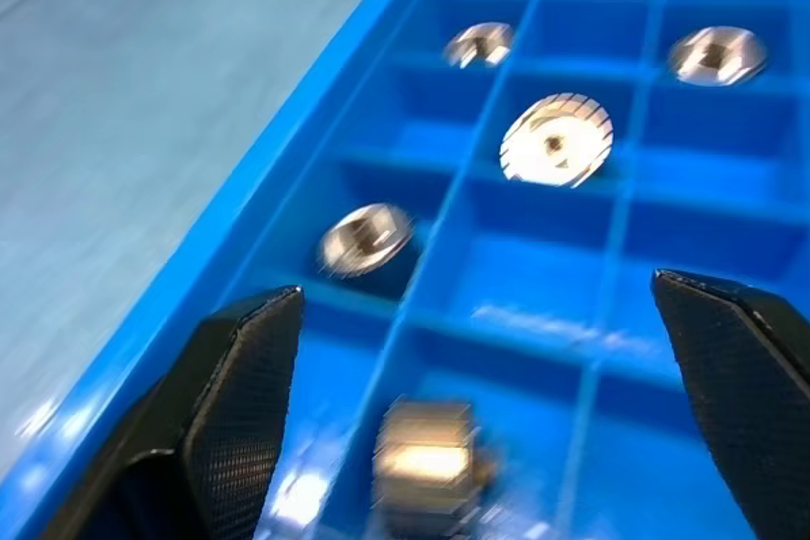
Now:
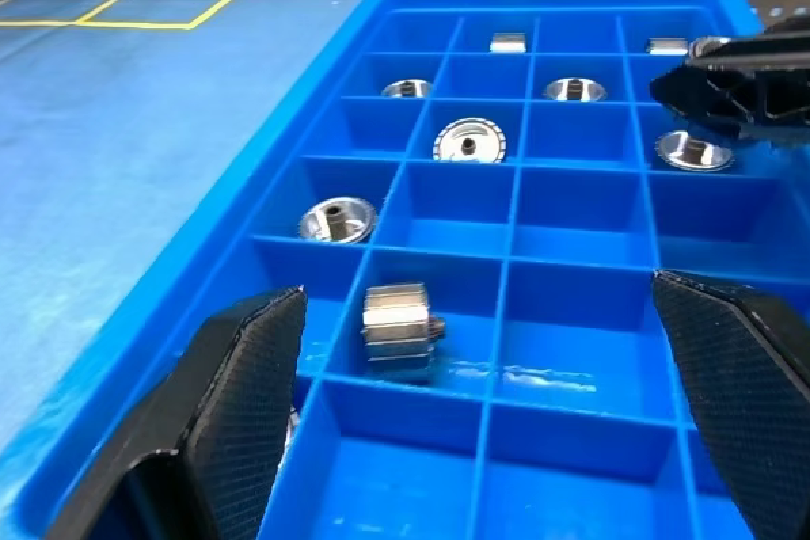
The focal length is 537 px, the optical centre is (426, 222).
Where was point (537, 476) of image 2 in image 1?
out of view
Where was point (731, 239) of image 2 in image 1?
out of view
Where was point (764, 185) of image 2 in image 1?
out of view
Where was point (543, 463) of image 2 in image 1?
out of view
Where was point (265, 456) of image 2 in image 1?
on the gripper
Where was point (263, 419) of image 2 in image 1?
on the gripper
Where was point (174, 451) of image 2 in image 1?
on the gripper
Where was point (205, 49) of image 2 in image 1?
out of view
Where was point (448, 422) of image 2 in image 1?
out of view
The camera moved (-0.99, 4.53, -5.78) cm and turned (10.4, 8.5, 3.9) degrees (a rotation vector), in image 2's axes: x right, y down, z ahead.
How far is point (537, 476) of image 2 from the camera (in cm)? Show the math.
In image 1: out of view, so can't triangulate
Depth by eye ≈ 16.1 cm
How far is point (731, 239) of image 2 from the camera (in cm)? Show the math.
In image 1: out of view, so can't triangulate
Depth by eye ≈ 21.9 cm
